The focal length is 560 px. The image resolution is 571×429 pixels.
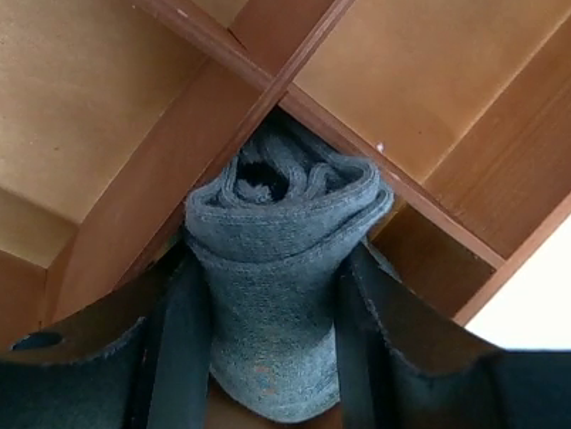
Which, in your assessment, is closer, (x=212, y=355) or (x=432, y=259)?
(x=212, y=355)

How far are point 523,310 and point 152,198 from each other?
0.579ft

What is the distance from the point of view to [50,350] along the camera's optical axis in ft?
0.228

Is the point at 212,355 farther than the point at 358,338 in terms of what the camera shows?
Yes

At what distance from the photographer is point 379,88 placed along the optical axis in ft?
0.523

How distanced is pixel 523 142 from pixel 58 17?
129 mm

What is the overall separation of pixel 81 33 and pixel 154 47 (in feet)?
0.056

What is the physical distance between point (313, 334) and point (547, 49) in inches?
4.45

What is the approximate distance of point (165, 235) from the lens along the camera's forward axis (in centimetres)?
11.8

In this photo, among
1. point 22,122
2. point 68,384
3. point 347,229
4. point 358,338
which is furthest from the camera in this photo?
point 22,122

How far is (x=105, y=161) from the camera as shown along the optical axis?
14.9 centimetres

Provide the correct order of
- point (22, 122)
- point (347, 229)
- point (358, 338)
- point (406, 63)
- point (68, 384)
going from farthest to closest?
point (406, 63)
point (22, 122)
point (347, 229)
point (358, 338)
point (68, 384)

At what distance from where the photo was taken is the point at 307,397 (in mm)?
158

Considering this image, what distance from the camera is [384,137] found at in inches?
6.64

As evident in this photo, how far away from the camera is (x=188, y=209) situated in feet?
0.358

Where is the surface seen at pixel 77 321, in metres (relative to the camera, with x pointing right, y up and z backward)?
(-0.031, -0.016, -0.086)

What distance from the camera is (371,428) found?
0.072 meters

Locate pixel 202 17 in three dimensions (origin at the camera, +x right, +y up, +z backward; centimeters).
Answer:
(-1.7, 4.1, -11.4)

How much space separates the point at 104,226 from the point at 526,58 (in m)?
0.134

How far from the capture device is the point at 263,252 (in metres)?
0.113

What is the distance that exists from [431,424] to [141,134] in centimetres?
11.5

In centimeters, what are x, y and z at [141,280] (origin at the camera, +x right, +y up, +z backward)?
(-2.7, -1.2, -10.4)

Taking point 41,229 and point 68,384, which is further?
point 41,229
